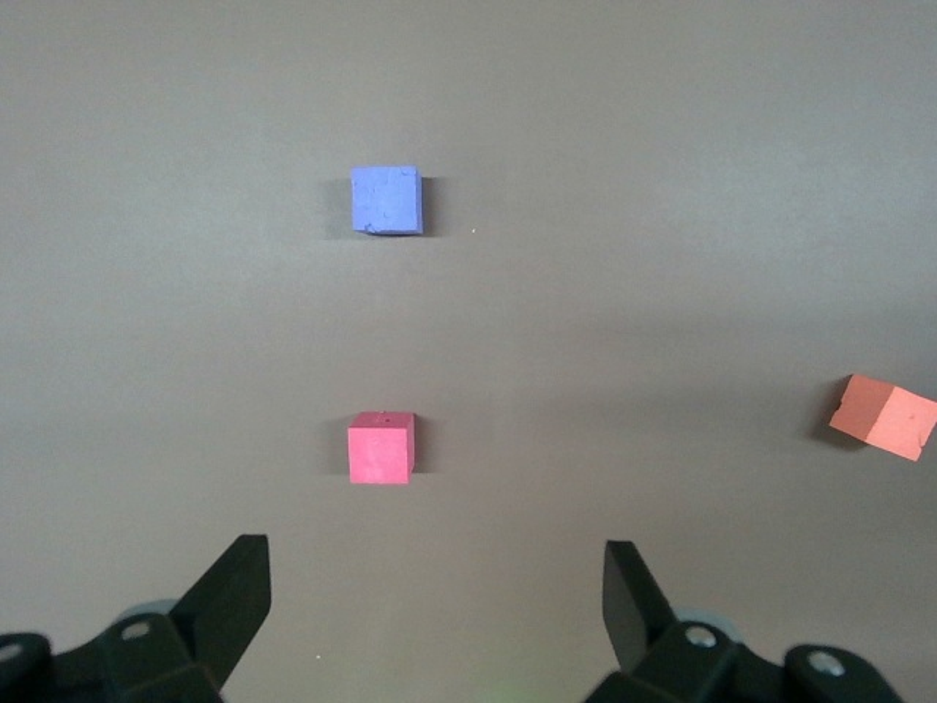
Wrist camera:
Reading the photo as a north-up map, which of the small matte pinkish-red cube at 382,457 or the small matte purple-blue cube at 385,191 would you reach first when walking in from its northern edge?
(1) the small matte pinkish-red cube
(2) the small matte purple-blue cube
2
Trimming the image upward from its lower edge, which of the small matte pinkish-red cube at 382,457 or the small matte purple-blue cube at 385,191 is the first to be trimmed off?
(1) the small matte pinkish-red cube
(2) the small matte purple-blue cube
1
